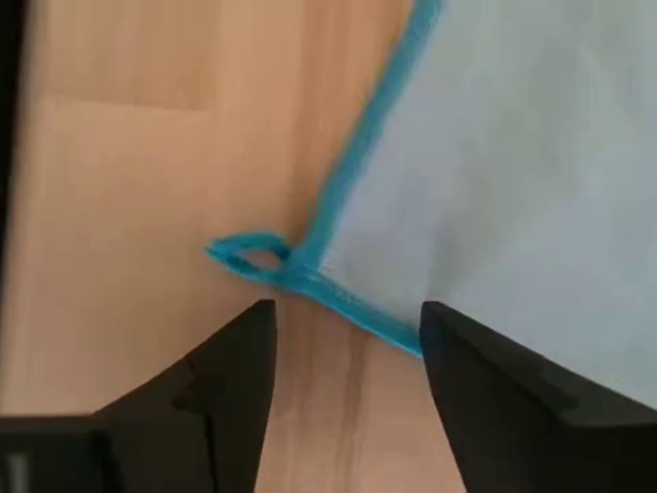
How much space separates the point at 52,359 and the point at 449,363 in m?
0.097

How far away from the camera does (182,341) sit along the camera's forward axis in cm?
11.3

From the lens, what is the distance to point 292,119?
0.116m

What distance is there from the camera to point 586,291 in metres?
0.119

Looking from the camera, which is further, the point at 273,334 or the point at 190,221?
the point at 190,221

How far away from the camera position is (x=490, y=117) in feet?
0.389

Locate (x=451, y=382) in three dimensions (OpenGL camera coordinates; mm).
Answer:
(24, -27, -90)

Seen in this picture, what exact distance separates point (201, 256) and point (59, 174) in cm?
4.3

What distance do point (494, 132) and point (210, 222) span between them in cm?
7.8

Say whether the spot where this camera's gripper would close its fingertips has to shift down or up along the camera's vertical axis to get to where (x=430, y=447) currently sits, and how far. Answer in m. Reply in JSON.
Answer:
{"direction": "down", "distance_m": 0.033}

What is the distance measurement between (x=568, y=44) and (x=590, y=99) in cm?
1.6

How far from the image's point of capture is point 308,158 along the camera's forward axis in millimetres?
116

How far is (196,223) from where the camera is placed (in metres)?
0.114

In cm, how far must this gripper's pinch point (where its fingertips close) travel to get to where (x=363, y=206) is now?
3.0

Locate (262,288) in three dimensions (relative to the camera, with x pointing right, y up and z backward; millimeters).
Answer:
(-17, -11, -114)

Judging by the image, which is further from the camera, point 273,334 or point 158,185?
point 158,185

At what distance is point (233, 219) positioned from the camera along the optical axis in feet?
0.375

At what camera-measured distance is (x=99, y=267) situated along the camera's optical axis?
0.112m

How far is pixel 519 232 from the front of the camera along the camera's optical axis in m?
0.118

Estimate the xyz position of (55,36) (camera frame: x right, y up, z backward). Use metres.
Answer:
(-0.072, 0.055, -0.113)

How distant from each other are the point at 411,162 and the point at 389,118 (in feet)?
0.042

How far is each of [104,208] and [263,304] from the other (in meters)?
0.050

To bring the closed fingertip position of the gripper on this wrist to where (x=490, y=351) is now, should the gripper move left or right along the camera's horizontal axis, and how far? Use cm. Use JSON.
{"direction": "right", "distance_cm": 2.2}

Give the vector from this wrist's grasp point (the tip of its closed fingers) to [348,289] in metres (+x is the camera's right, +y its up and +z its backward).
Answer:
(-0.002, 0.008, -0.006)

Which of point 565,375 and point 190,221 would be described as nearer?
point 565,375
